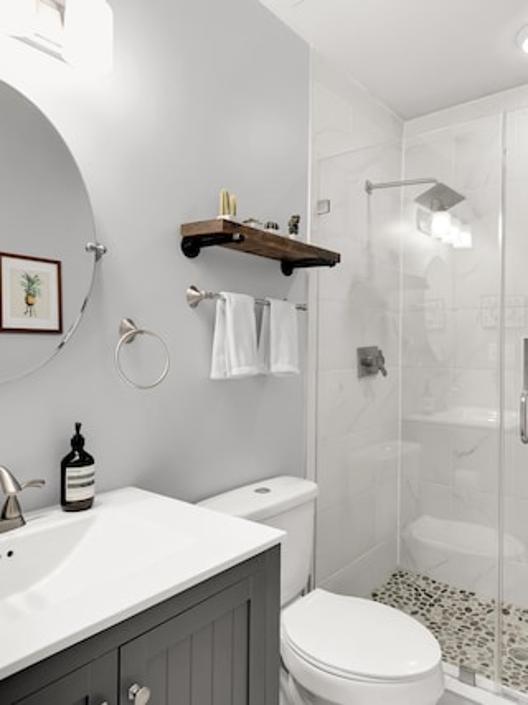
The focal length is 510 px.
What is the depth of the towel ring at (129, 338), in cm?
129.7
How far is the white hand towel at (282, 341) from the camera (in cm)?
167.9
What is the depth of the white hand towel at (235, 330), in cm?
152.6
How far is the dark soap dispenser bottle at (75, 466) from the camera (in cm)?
113.4
